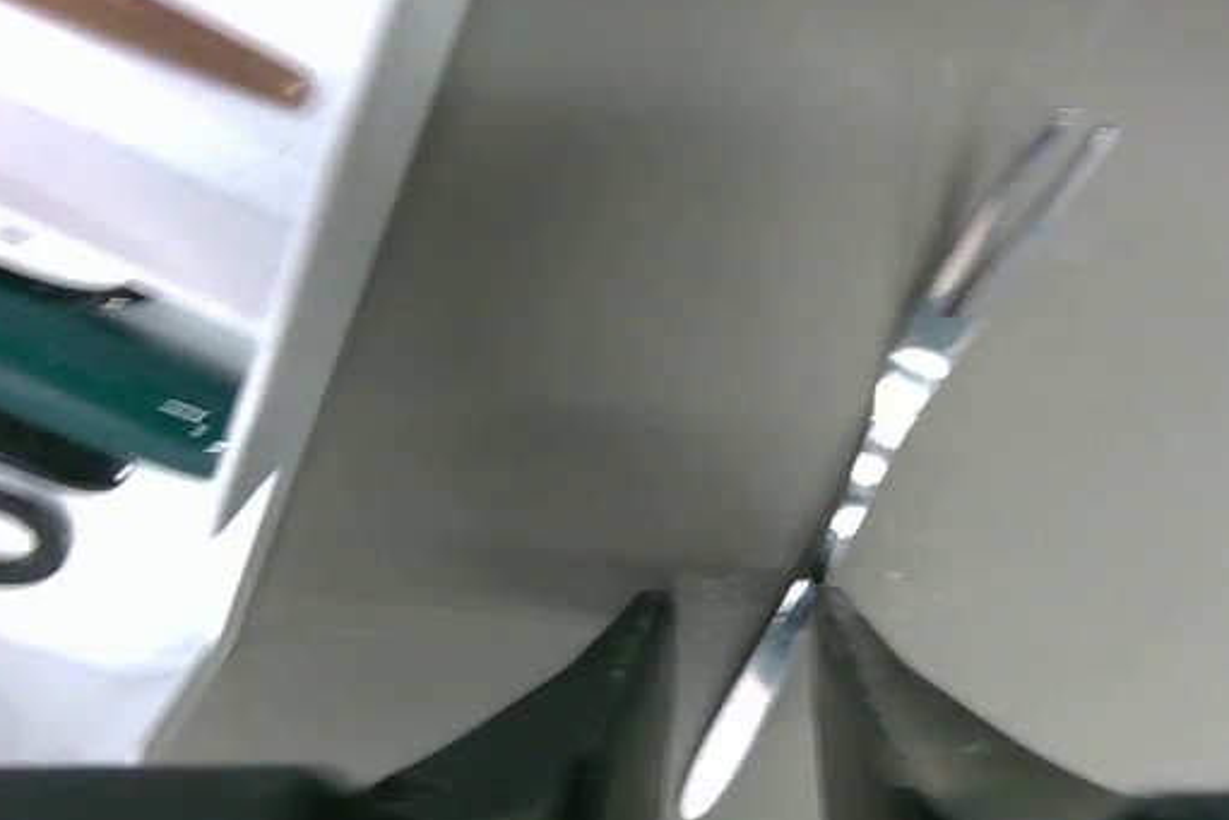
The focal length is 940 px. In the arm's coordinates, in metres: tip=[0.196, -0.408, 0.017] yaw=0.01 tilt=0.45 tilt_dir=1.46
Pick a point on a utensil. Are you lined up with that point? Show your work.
Utensil: at (943, 321)
Spot straight below the gripper: (738, 602)
Error right in the picture ≈ 0.030 m
Error up in the picture ≈ 0.046 m
Picture right, in the arm's axes = (cos(yaw), sin(yaw)) = (cos(0.01), sin(0.01)) = (1.000, 0.010)
Picture up, in the arm's axes = (-sin(yaw), cos(yaw)) = (-0.010, 1.000)
Move = error right * picture right + error up * picture up = 0.030 * (1.000, 0.010) + 0.046 * (-0.010, 1.000) = (0.030, 0.046) m
Goal = tip + move = (0.196, -0.408) + (0.030, 0.046) = (0.226, -0.362) m
Length of the move = sqrt(0.030^2 + 0.046^2) = 0.055 m
Lined up (within 0.02 m)? 0.055 >= 0.02, so no
